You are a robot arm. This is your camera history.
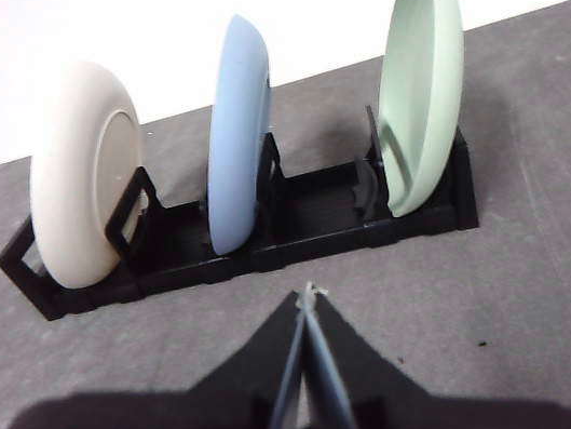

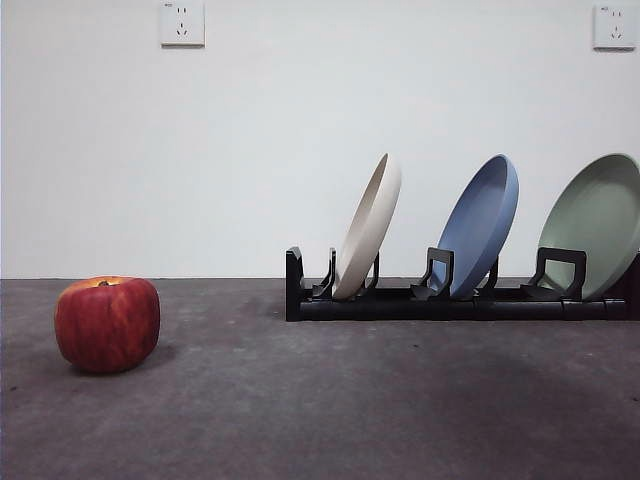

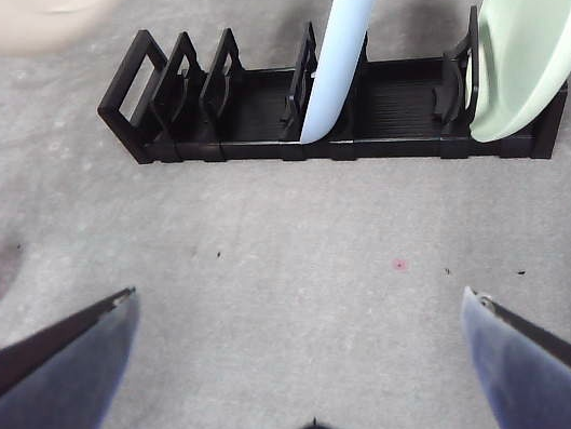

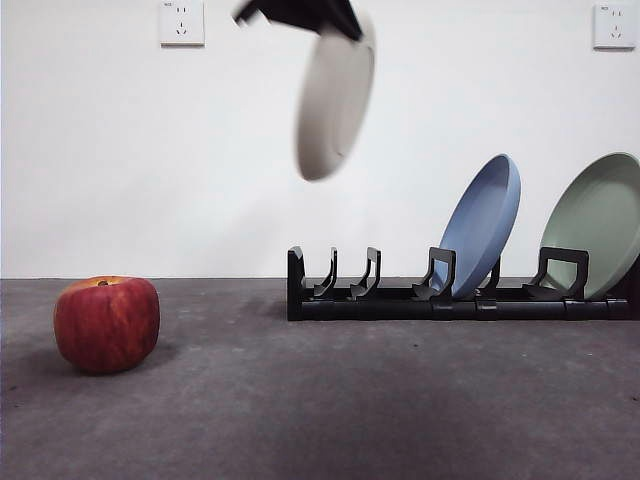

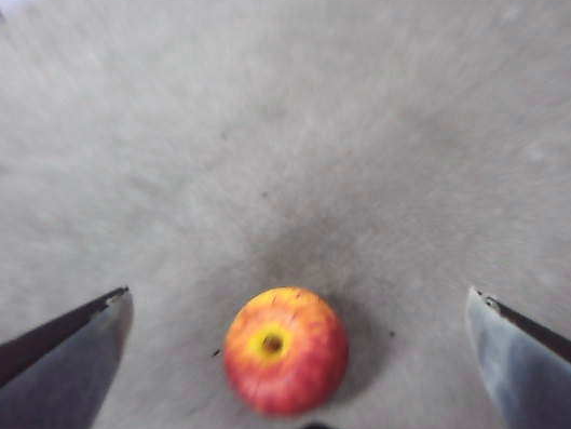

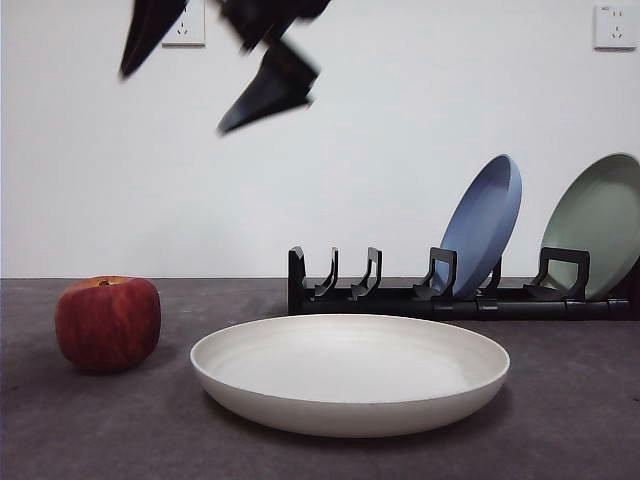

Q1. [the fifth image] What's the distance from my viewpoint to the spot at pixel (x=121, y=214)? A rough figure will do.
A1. Approximately 41 centimetres.

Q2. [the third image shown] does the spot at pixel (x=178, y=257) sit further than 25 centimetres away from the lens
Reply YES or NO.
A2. YES

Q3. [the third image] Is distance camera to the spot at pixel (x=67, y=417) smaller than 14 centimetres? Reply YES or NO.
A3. YES

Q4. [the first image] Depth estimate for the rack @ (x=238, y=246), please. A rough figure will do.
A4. 40 centimetres or so.

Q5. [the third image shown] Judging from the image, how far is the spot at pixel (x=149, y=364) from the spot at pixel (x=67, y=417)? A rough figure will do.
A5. It comes to 31 centimetres.

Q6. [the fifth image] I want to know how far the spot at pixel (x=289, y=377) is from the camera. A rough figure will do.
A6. About 26 centimetres.

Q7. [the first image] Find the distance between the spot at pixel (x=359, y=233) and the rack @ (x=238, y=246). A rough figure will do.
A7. Around 10 centimetres, point to point.

